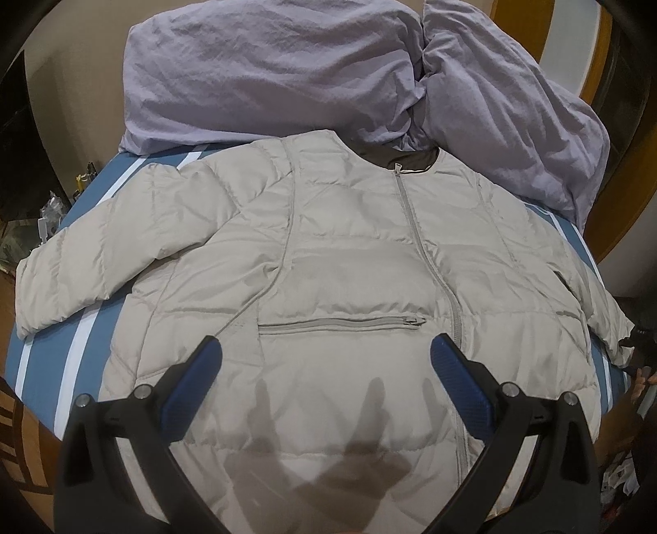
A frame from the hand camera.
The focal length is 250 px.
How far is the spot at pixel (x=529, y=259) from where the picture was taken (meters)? 0.269
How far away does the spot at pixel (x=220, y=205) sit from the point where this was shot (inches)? 10.1
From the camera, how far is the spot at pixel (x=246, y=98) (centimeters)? 32.9
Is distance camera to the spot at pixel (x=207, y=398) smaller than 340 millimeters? yes
